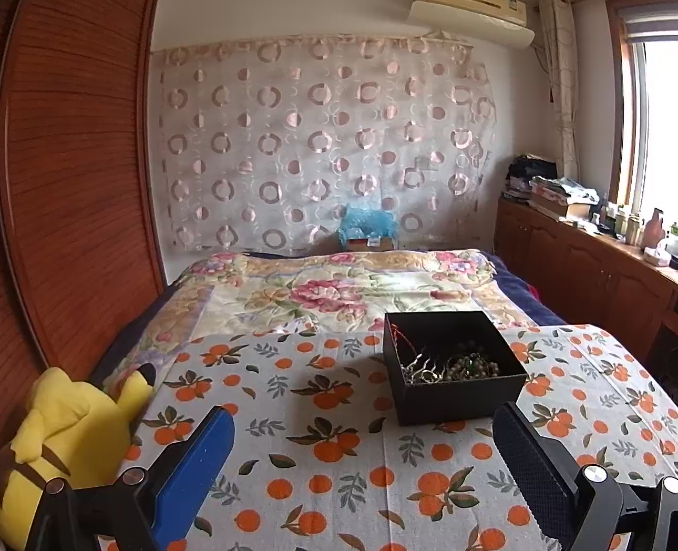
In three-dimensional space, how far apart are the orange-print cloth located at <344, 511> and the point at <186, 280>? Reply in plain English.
About 124.2 cm.
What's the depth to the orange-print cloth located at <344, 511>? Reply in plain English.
The camera is 20.2 cm from the orange-print cloth located at <344, 511>.
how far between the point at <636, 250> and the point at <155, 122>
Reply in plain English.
It comes to 293.2 cm.
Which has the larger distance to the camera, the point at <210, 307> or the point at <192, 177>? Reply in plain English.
The point at <192, 177> sits farther back.
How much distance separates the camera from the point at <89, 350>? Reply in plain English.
Around 71.3 cm.
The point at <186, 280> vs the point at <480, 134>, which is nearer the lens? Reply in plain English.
Pretty sure it's the point at <186, 280>.
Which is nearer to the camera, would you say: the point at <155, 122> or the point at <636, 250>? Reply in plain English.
the point at <636, 250>
